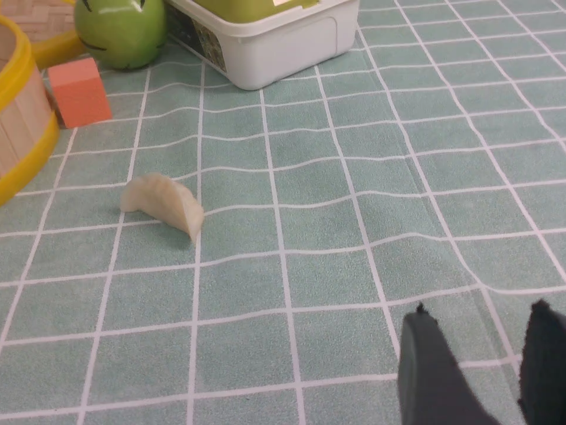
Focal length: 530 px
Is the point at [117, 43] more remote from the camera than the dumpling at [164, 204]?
Yes.
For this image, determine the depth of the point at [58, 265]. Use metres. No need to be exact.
Around 0.30 metres.
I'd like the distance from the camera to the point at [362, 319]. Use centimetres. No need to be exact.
Its depth is about 26 centimetres.
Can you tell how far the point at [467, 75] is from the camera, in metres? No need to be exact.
Maybe 0.42 metres.
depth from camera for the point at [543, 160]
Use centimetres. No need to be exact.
Around 34 centimetres.
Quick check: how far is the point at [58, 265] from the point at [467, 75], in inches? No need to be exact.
My estimate is 13 inches.
